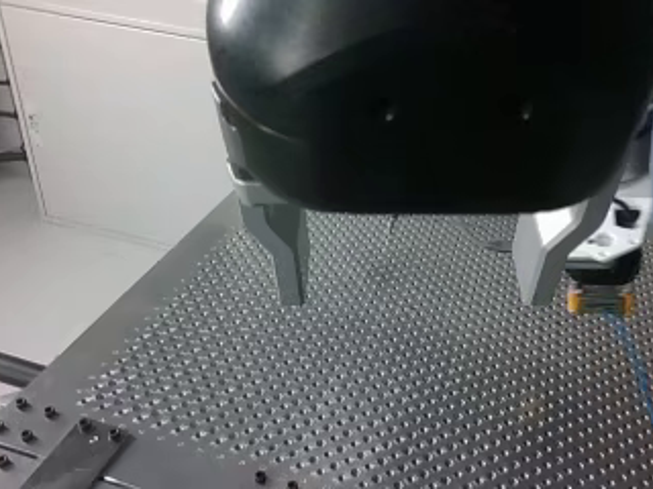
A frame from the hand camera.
Say the depth of pixel column 88, row 290. Measure in m. No need to be exact. Answer in JSON. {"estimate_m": 1.9}
Who's closer to the camera, pixel column 168, row 349 or pixel column 33, row 280? Answer in JSON. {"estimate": "pixel column 168, row 349"}
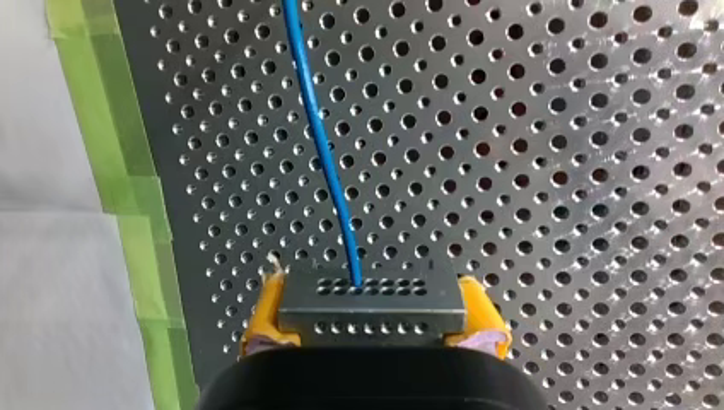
Say the depth of pixel column 453, row 224. Measure in m. No need to be exact. Answer in JSON. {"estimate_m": 0.3}
Who's closer to the camera, pixel column 105, row 363 or pixel column 320, row 70? Answer in JSON. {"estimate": "pixel column 320, row 70"}
